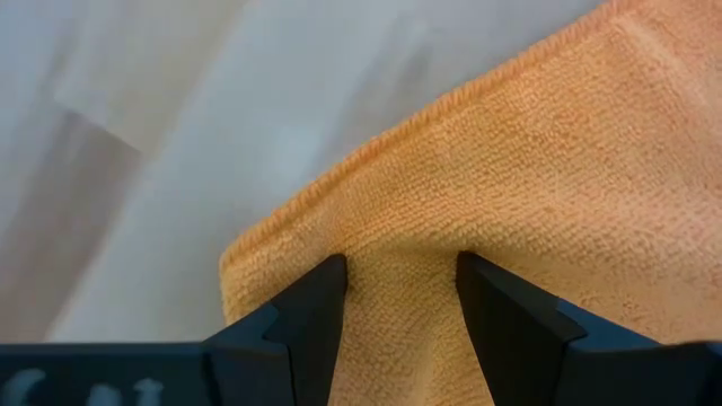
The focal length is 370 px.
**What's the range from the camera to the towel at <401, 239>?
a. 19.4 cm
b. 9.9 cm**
b.

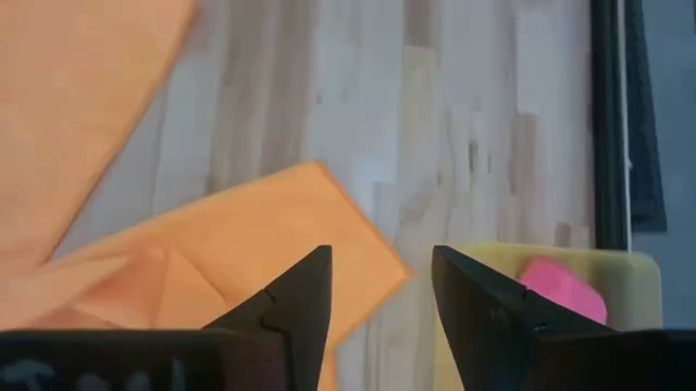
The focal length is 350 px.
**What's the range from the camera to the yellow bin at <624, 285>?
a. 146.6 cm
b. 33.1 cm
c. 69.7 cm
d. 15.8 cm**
b.

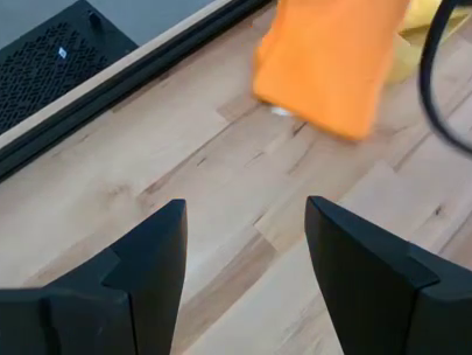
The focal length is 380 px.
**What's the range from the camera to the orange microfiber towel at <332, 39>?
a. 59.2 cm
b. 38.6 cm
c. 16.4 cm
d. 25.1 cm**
b.

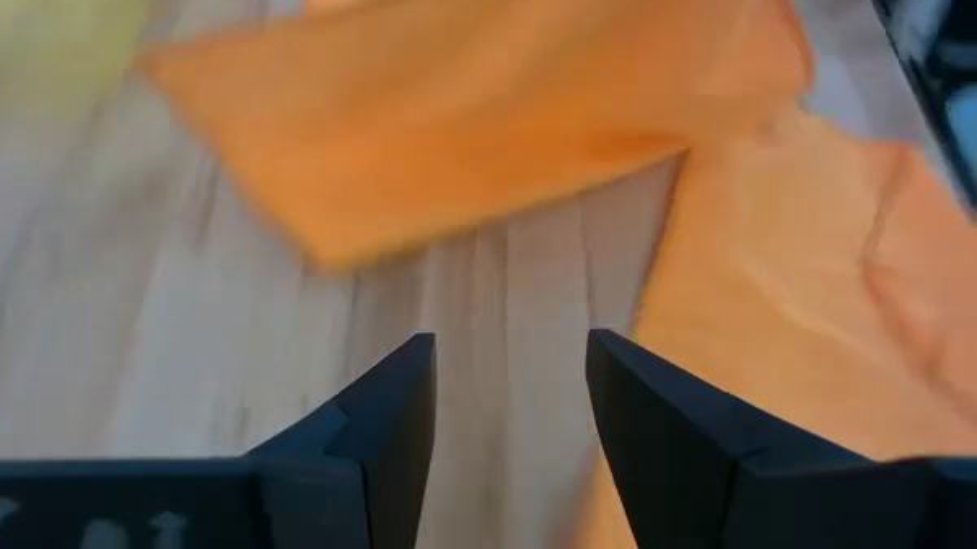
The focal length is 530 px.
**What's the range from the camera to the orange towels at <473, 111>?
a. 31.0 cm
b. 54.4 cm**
a.

